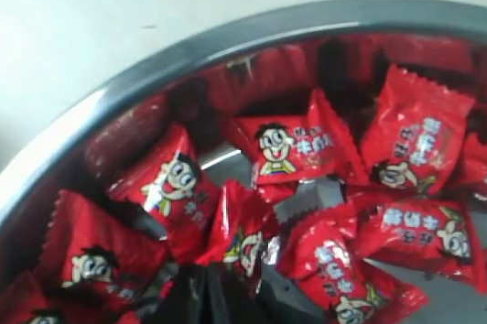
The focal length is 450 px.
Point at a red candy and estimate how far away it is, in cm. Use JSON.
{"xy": [411, 143], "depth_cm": 12.5}
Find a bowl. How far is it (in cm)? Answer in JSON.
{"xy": [269, 57], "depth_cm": 11.0}
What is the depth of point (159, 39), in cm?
15.5
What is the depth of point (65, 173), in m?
0.111
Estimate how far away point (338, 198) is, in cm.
13.7
